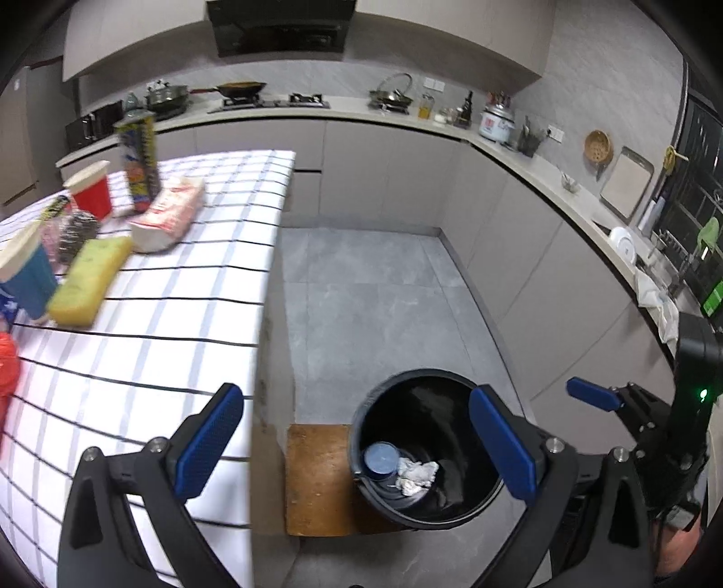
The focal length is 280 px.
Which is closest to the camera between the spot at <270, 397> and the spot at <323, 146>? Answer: spot at <270, 397>
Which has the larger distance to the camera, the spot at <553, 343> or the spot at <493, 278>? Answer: spot at <493, 278>
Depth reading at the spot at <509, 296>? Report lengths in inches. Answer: 46.9
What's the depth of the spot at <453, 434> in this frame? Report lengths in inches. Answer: 18.3
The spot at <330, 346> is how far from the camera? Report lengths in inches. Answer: 47.8
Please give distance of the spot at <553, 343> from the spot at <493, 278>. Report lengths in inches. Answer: 20.3
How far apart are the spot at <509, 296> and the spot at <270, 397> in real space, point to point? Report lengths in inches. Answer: 47.2
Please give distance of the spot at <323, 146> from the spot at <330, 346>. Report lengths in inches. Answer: 43.3
